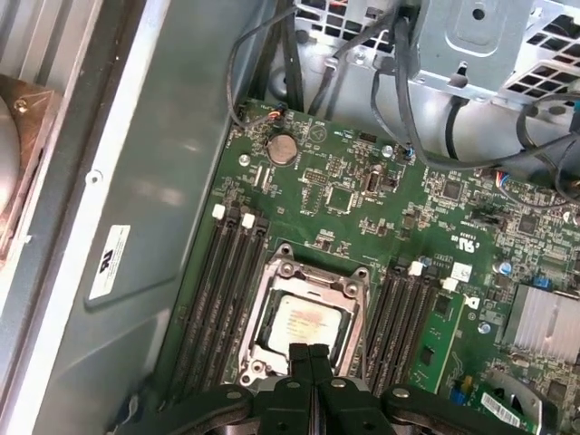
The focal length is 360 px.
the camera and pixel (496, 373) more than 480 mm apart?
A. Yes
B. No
B
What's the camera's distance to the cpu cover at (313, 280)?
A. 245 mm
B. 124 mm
A
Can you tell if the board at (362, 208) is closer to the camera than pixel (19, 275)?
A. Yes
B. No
B
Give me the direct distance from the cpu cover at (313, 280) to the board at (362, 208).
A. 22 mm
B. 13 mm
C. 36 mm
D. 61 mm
D
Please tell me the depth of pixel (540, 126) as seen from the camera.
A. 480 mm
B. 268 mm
B
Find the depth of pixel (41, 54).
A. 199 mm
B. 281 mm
B
